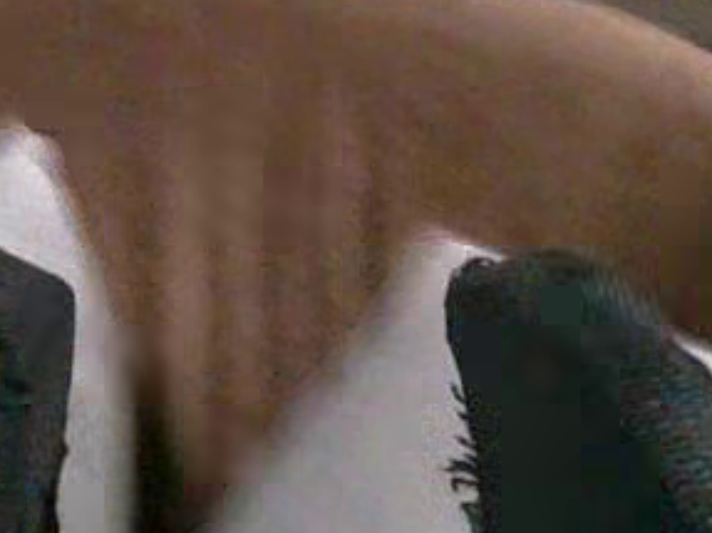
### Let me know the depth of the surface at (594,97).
47.8 centimeters

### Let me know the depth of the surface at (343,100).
46.5 centimeters

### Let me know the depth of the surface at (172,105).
45.1 centimeters

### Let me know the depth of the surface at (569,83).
47.9 centimeters

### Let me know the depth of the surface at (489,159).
47.0 centimeters

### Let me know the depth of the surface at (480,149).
47.0 centimeters

